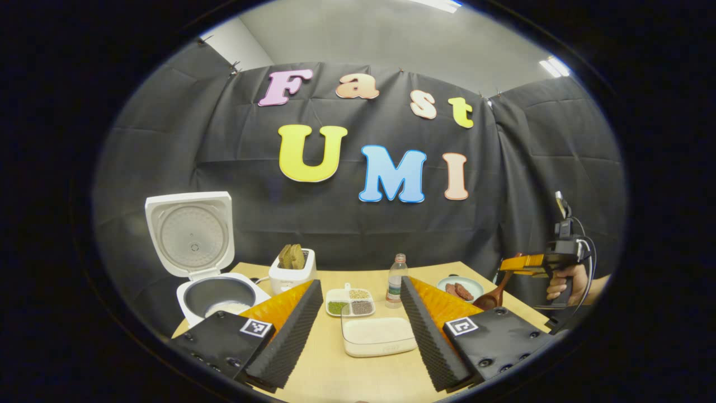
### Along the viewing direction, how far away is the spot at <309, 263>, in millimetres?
approximately 549 millimetres

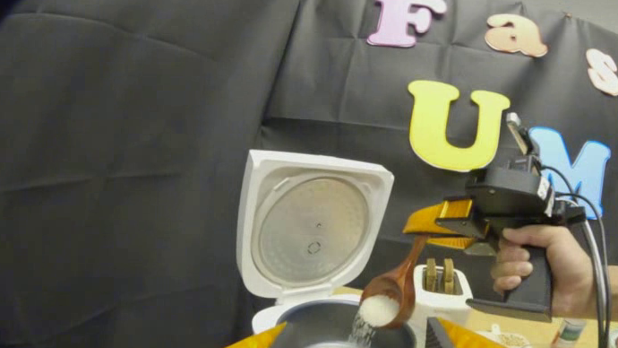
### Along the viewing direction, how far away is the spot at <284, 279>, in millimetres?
approximately 420 millimetres

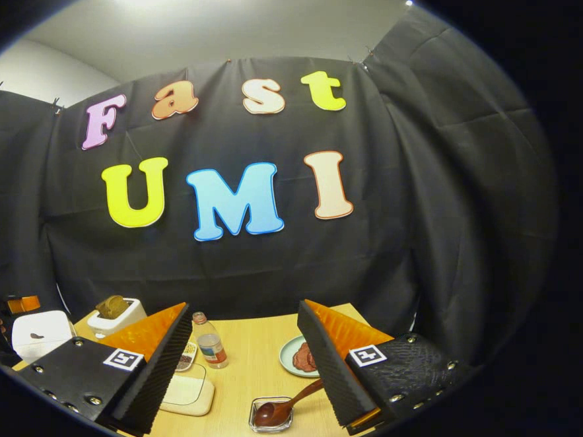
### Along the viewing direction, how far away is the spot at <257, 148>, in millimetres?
approximately 814 millimetres

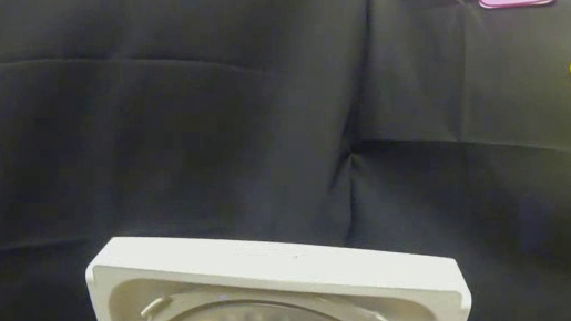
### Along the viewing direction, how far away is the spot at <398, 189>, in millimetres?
approximately 644 millimetres

